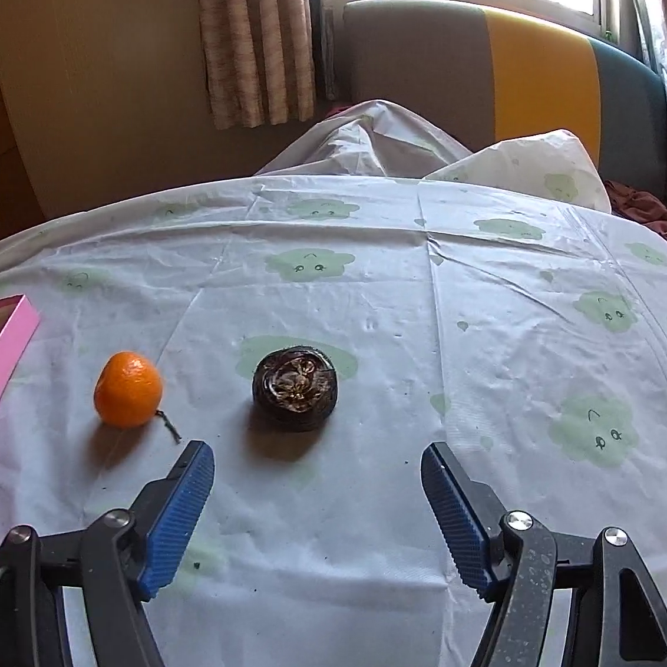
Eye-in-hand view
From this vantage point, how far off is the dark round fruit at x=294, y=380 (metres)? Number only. 0.164
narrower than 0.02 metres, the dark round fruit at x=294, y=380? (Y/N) N.
